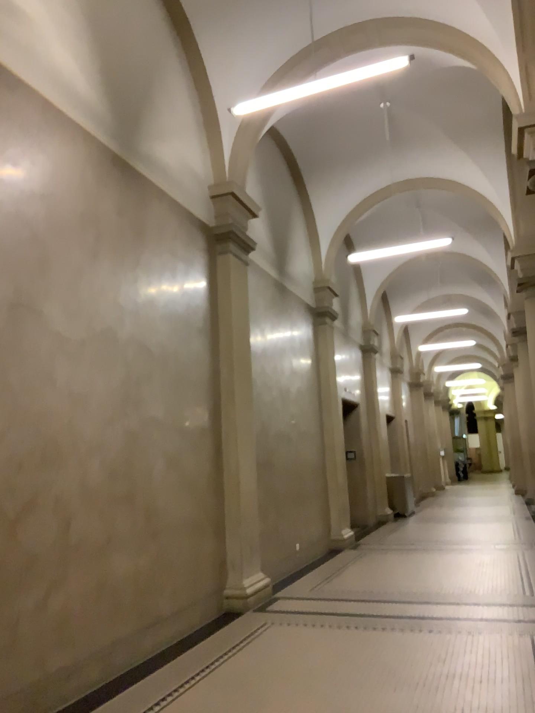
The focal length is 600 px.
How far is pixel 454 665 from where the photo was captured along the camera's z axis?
4145mm

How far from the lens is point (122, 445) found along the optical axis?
4836mm

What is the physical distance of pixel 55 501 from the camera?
4023mm

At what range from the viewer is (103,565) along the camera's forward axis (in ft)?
14.6

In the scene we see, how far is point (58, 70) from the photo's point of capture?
4555 millimetres

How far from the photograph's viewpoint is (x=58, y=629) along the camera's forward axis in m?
3.93

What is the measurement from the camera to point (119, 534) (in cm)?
470

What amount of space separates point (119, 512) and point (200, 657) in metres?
1.27

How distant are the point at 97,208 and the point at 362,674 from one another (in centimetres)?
403

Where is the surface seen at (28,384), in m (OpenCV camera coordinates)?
(-1.54, 0.23, 3.88)

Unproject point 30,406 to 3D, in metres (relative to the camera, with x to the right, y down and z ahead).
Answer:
(-1.53, 0.38, 3.89)

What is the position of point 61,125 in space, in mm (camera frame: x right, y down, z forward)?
(-1560, -1701, 4559)

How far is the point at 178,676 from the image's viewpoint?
427 centimetres

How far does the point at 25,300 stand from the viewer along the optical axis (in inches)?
155
